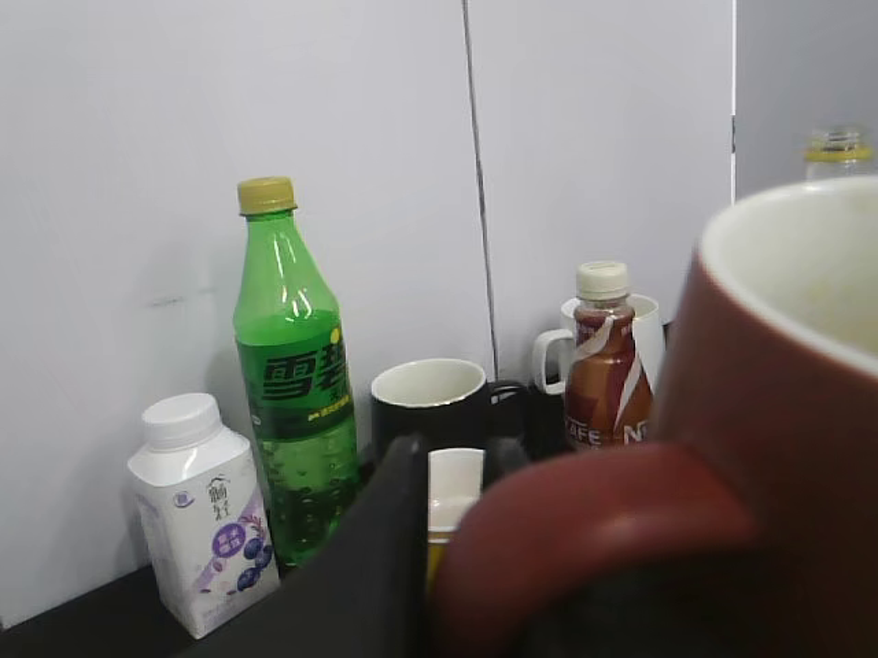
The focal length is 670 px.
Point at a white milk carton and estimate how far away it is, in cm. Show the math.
Pixel: (199, 527)
Opposite edges: (141, 528), (262, 498)
Size in the image = sqrt((262 - 141)**2 + (528 - 498)**2) = 125 px
Actual size ~ 6.8 cm
Depth = focal length * actual size / size in the image = 670 * 6.8 / 125 = 36.4 cm
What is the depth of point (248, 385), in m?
0.392
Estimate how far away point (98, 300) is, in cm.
40.5
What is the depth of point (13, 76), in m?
0.363
